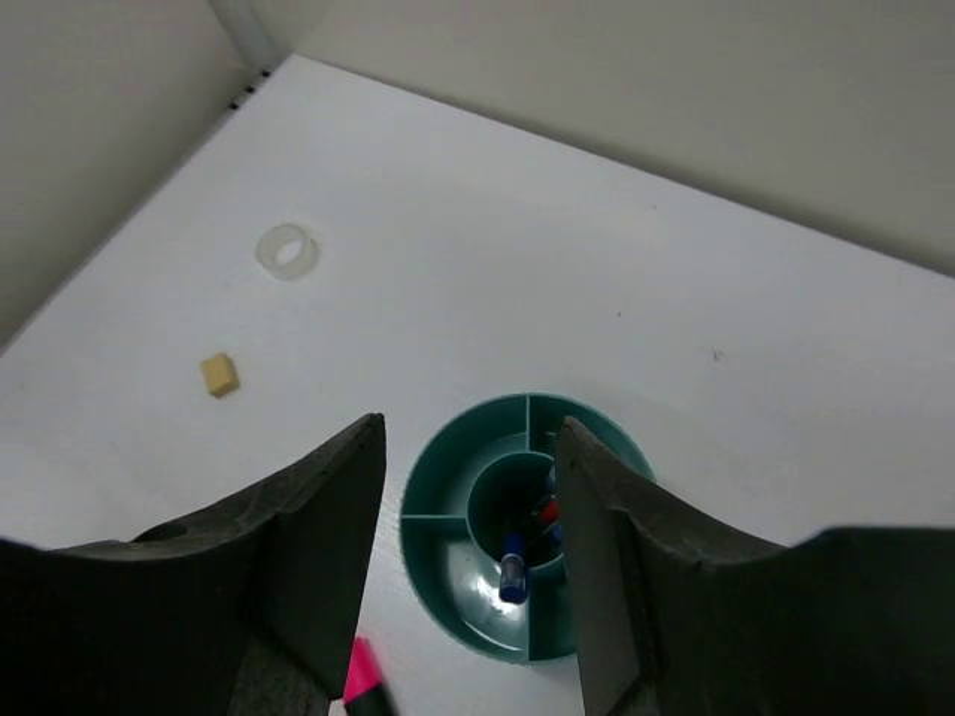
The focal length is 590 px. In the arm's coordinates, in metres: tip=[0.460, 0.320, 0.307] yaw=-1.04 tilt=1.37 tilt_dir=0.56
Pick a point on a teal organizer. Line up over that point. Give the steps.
Teal organizer: pixel (449, 498)
Spot straight below the gripper: (532, 550)
Error right in the picture: about -0.058 m
Error up in the picture: about 0.043 m
Picture right, in the arm's axes = (cos(yaw), sin(yaw)) = (cos(-1.04), sin(-1.04)) = (0.506, -0.862)
Picture up, in the arm's axes = (-sin(yaw), cos(yaw)) = (0.862, 0.506)
Move = error right * picture right + error up * picture up = -0.058 * (0.506, -0.862) + 0.043 * (0.862, 0.506) = (0.008, 0.072) m
New position = tip + move = (0.460, 0.320) + (0.008, 0.072) = (0.468, 0.392) m
Length of the move = sqrt(0.008^2 + 0.072^2) = 0.072 m
Lined up to begin with (within 0.02 m)? 0.072 >= 0.02, so no
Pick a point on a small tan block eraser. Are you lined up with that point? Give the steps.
Small tan block eraser: pixel (220, 373)
Spot straight below the gripper: (532, 550)
Error right in the picture: about -0.269 m
Error up in the picture: about 0.162 m
Picture right, in the arm's axes = (cos(yaw), sin(yaw)) = (cos(-1.04), sin(-1.04)) = (0.506, -0.862)
Picture up, in the arm's axes = (-sin(yaw), cos(yaw)) = (0.862, 0.506)
Move = error right * picture right + error up * picture up = -0.269 * (0.506, -0.862) + 0.162 * (0.862, 0.506) = (0.004, 0.314) m
New position = tip + move = (0.460, 0.320) + (0.004, 0.314) = (0.464, 0.634) m
Length of the move = sqrt(0.004^2 + 0.314^2) = 0.314 m
Lined up (within 0.02 m)? 0.314 >= 0.02, so no
